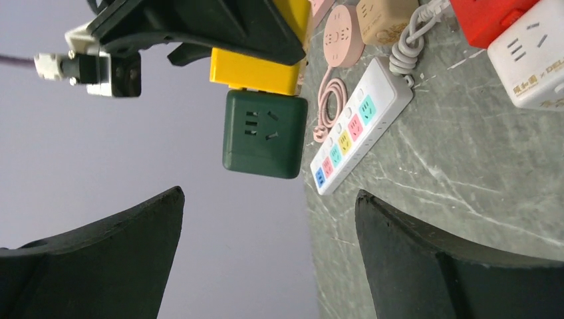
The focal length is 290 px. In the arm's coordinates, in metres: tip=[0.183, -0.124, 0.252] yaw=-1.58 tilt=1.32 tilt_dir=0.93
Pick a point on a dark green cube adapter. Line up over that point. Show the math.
Dark green cube adapter: pixel (265, 115)
Where the gripper would land: right of the image
Gap right in the image ≈ -0.054 m
Gap up in the image ≈ 0.034 m
Image right, in the arm's axes = (cos(yaw), sin(yaw)) = (cos(-1.58), sin(-1.58)) = (-0.009, -1.000)
Image up, in the arm's axes = (-sin(yaw), cos(yaw)) = (1.000, -0.009)
Move = gap right * image right + gap up * image up = -0.054 * (-0.009, -1.000) + 0.034 * (1.000, -0.009) = (0.034, 0.054) m
Goal = tip + move = (0.183, -0.124) + (0.034, 0.054) = (0.217, -0.070) m
Length of the move = sqrt(0.034^2 + 0.054^2) = 0.064 m
Lined up already (within 0.02 m)? 0.064 >= 0.02, so no
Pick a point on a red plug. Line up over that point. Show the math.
Red plug: pixel (486, 16)
Where the gripper would land: right of the image
Gap right in the image ≈ -0.044 m
Gap up in the image ≈ 0.106 m
Image right, in the arm's axes = (cos(yaw), sin(yaw)) = (cos(-1.58), sin(-1.58)) = (-0.009, -1.000)
Image up, in the arm's axes = (-sin(yaw), cos(yaw)) = (1.000, -0.009)
Move = gap right * image right + gap up * image up = -0.044 * (-0.009, -1.000) + 0.106 * (1.000, -0.009) = (0.106, 0.043) m
Goal = tip + move = (0.183, -0.124) + (0.106, 0.043) = (0.289, -0.081) m
Length of the move = sqrt(0.106^2 + 0.043^2) = 0.114 m
Lined up already (within 0.02 m)? 0.114 >= 0.02, so no
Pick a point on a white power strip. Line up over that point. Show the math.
White power strip: pixel (382, 94)
Where the gripper would land: right of the image
Gap right in the image ≈ -0.204 m
Gap up in the image ≈ 0.039 m
Image right, in the arm's axes = (cos(yaw), sin(yaw)) = (cos(-1.58), sin(-1.58)) = (-0.009, -1.000)
Image up, in the arm's axes = (-sin(yaw), cos(yaw)) = (1.000, -0.009)
Move = gap right * image right + gap up * image up = -0.204 * (-0.009, -1.000) + 0.039 * (1.000, -0.009) = (0.041, 0.204) m
Goal = tip + move = (0.183, -0.124) + (0.041, 0.204) = (0.224, 0.080) m
Length of the move = sqrt(0.041^2 + 0.204^2) = 0.208 m
Lined up already (within 0.02 m)? 0.208 >= 0.02, so no
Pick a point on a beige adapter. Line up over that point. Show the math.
Beige adapter: pixel (384, 14)
Where the gripper would land: right of the image
Gap right in the image ≈ -0.182 m
Gap up in the image ≈ 0.132 m
Image right, in the arm's axes = (cos(yaw), sin(yaw)) = (cos(-1.58), sin(-1.58)) = (-0.009, -1.000)
Image up, in the arm's axes = (-sin(yaw), cos(yaw)) = (1.000, -0.009)
Move = gap right * image right + gap up * image up = -0.182 * (-0.009, -1.000) + 0.132 * (1.000, -0.009) = (0.134, 0.181) m
Goal = tip + move = (0.183, -0.124) + (0.134, 0.181) = (0.317, 0.057) m
Length of the move = sqrt(0.134^2 + 0.181^2) = 0.225 m
Lined up already (within 0.02 m)? 0.225 >= 0.02, so no
